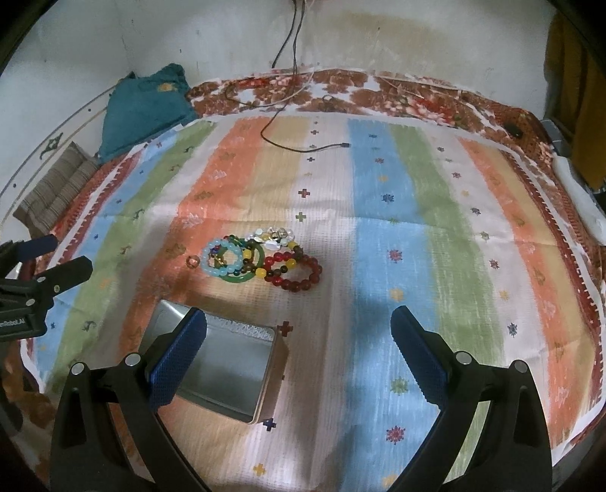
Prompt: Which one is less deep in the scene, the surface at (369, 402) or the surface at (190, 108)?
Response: The surface at (369, 402).

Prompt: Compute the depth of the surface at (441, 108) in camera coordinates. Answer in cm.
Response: 59.6 cm.

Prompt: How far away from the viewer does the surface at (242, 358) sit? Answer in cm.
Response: 23.4 cm.

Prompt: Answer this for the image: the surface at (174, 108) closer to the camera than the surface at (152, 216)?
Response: No.

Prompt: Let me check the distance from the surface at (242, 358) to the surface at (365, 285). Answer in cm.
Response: 17.2 cm.

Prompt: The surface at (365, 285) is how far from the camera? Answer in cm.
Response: 28.3 cm.

